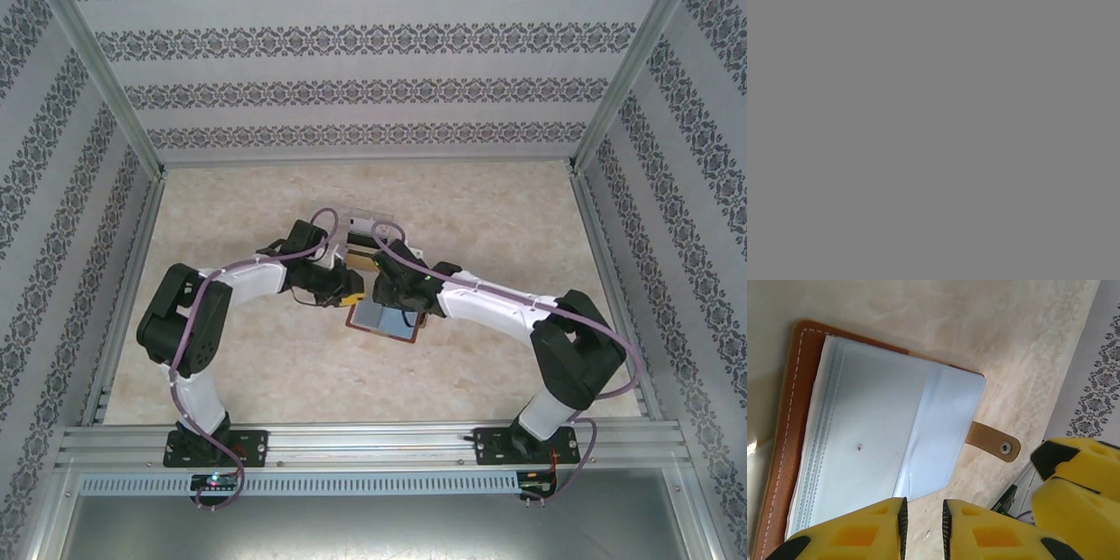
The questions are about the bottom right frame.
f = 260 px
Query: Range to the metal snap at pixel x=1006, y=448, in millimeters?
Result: The depth is 206mm.
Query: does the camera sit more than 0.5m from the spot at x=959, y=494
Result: No.
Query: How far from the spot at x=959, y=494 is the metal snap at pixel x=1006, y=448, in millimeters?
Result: Straight line: 107mm.
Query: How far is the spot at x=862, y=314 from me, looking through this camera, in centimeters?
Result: About 10.6cm from the camera.
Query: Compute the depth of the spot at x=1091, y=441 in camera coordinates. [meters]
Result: Depth: 0.141m.
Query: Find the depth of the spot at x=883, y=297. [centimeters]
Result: The camera is 11.1cm from the spot at x=883, y=297.
